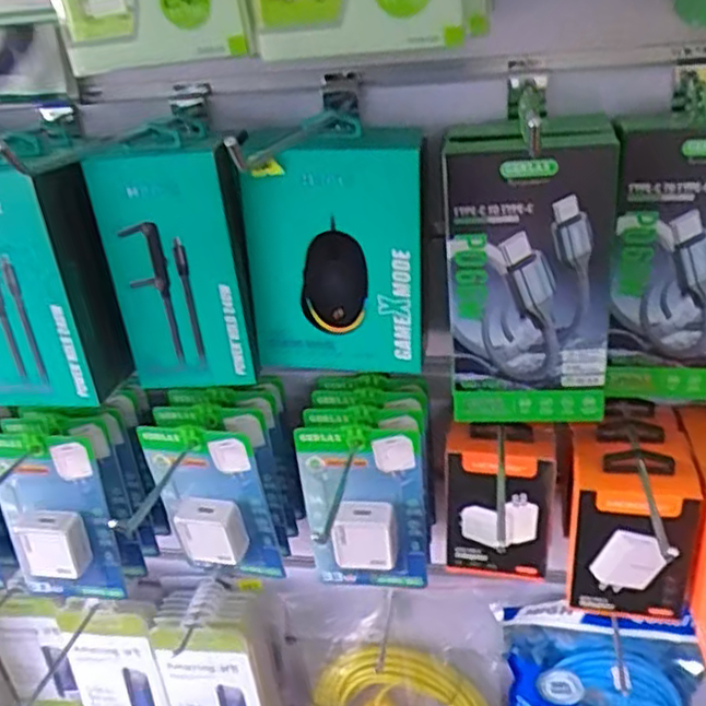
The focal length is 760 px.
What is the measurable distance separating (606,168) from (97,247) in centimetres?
30.8

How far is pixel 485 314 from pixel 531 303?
27mm

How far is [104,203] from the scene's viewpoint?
0.46 metres

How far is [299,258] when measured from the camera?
0.50 metres

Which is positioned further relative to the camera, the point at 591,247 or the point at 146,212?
the point at 146,212

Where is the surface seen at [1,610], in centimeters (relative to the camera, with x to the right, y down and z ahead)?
(-32.5, 23.9, 70.4)

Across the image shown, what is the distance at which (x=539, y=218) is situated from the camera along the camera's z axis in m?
0.42

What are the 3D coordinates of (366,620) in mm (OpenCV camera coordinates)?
(12, 242, 683)

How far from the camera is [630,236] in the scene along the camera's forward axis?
434 millimetres

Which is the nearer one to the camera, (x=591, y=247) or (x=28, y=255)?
(x=591, y=247)

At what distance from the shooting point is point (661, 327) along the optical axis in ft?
1.50

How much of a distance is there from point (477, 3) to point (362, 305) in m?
0.22

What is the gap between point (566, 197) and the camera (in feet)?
1.34

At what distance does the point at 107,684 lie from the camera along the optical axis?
71.6 cm

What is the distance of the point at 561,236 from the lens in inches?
16.43

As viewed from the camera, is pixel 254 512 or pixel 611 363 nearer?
pixel 611 363

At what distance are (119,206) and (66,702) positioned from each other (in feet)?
1.79

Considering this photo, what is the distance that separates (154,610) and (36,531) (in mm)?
182

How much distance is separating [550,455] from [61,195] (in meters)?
0.34

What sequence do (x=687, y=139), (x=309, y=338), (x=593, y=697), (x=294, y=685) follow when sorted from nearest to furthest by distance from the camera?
(x=687, y=139), (x=309, y=338), (x=593, y=697), (x=294, y=685)

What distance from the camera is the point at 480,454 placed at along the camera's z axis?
0.50 metres

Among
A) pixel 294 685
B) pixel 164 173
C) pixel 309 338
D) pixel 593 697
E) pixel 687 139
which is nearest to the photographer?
pixel 687 139

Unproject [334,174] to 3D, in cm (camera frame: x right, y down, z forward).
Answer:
(-1.1, -10.8, 45.8)
